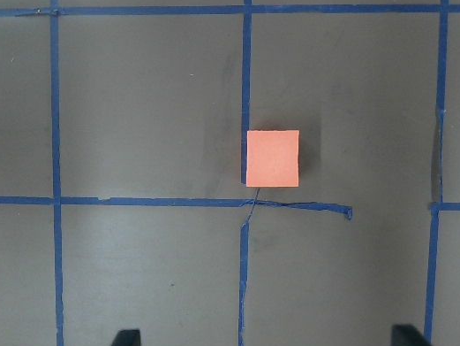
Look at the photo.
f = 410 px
- the orange block grip opening: 2.2 inches
